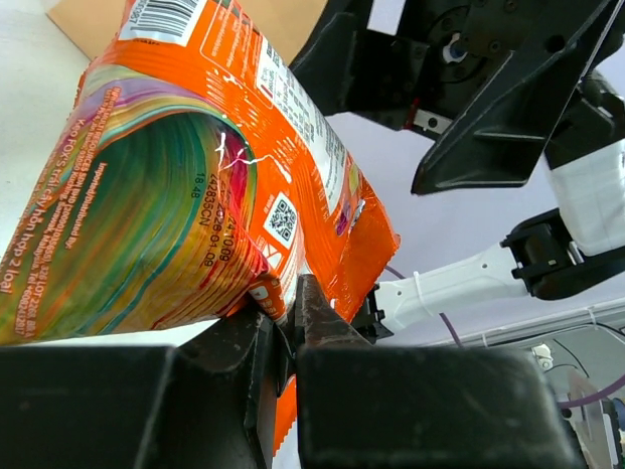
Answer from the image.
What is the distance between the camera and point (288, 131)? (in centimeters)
Its depth is about 12.4 cm.
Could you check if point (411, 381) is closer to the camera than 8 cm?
yes
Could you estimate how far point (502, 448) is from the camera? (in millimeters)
Roughly 29 mm from the viewpoint.
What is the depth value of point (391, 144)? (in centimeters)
Roughly 78.6 cm.
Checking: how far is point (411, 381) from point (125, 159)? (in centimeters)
Approximately 7.7 cm.
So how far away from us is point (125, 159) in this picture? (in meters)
Maybe 0.085 m.
